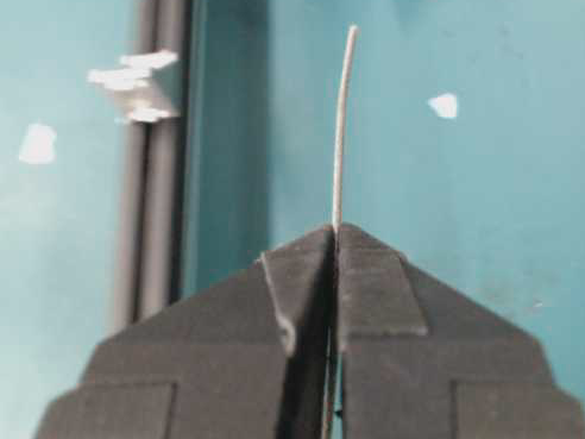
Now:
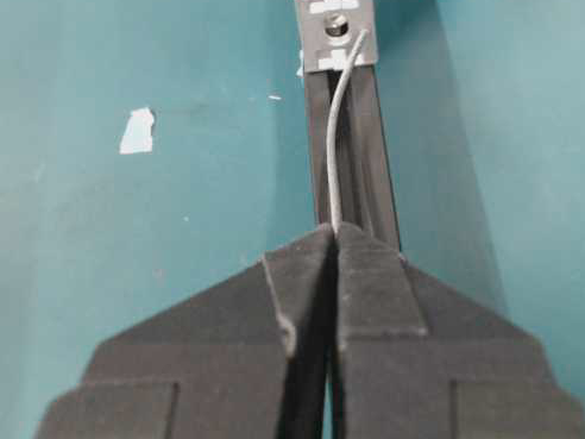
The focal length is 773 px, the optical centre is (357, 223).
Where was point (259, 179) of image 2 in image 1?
[118, 186]
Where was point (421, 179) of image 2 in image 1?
[232, 189]
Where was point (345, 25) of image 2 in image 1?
[144, 93]
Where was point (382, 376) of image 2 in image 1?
on the gripper
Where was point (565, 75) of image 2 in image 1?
[356, 104]
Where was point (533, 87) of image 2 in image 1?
[330, 114]
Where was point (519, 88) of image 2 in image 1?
[319, 115]
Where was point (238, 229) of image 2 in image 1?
[98, 225]
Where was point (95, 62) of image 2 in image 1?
[14, 84]
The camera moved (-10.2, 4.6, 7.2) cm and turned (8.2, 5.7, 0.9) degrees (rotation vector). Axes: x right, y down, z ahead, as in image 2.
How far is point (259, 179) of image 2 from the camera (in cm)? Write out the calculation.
Same point in image 1: (118, 186)
Lens distortion: small
Corrected for the turn = (118, 186) rotated by (-8.2, -5.7, -0.9) degrees = (30, 302)
Shift in x = 30 - 259 = -229 px
Pixels from centre = 30 - 357 = -327 px
Depth = (focal length · move right - pixels from centre · move ahead) / shift = (773 · (-10.2) - (-327) · 7.2) / (-229) = (-7884.6 - (-2354.4)) / (-229) = -5530.2 / (-229) = 24.1 cm
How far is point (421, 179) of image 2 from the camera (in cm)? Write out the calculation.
Same point in image 1: (232, 189)
Lens distortion: small
Corrected for the turn = (232, 189) rotated by (-8.2, -5.7, -0.9) degrees = (151, 303)
Shift in x = 151 - 421 = -270 px
Pixels from centre = 151 - 357 = -206 px
Depth = (focal length · move right - pixels from centre · move ahead) / shift = (773 · (-10.2) - (-206) · 7.2) / (-270) = (-7884.6 - (-1483.2)) / (-270) = -6401.4 / (-270) = 23.7 cm
